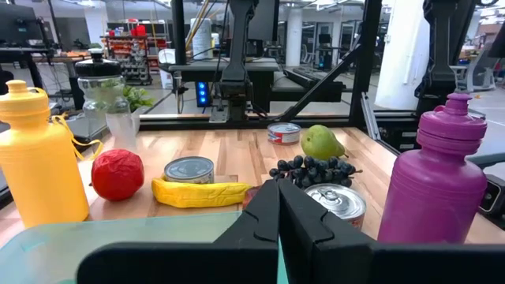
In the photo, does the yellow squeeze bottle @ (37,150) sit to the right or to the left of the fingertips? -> Left.
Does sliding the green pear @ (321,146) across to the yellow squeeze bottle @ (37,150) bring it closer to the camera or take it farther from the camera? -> Closer.
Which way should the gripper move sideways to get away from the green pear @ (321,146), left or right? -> Left.
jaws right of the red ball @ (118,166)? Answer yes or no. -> Yes.
